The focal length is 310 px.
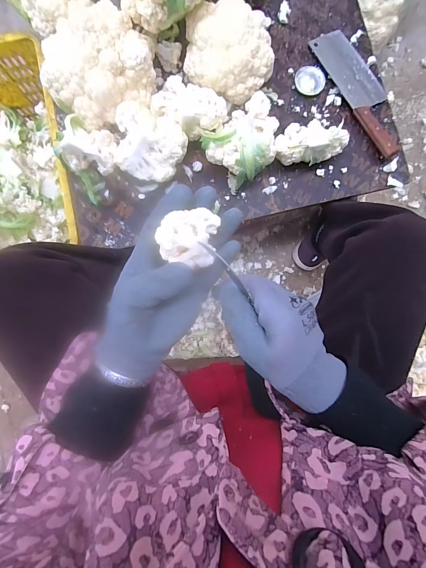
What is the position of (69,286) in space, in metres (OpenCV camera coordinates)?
(-0.214, 0.004, 0.461)

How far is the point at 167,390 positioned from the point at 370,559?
10.49 inches

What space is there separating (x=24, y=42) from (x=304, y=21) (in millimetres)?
639

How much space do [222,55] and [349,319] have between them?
526 mm

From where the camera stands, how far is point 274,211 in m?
0.66

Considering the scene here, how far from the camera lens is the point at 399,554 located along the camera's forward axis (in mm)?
181

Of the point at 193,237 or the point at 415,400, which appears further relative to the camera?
the point at 415,400

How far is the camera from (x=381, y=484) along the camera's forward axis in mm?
215

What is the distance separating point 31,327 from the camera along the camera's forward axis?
427 mm

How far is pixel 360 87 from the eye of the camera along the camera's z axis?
67.4cm

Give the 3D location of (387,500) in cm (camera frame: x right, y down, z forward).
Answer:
(11.6, 14.4, 20.5)

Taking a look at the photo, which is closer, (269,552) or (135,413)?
(269,552)

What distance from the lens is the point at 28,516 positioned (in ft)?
0.94

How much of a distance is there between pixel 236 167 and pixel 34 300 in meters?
0.41

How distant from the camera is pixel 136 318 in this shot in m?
0.29

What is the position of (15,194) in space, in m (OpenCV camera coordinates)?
(-0.510, -0.231, 0.798)

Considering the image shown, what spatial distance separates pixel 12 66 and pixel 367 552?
1077 millimetres

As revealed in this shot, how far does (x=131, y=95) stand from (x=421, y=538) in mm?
730

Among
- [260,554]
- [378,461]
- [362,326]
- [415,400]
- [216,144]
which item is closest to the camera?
[260,554]

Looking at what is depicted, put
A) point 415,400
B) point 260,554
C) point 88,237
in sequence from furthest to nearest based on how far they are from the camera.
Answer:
point 88,237, point 415,400, point 260,554

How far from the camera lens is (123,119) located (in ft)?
1.93

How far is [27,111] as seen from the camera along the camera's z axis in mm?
899
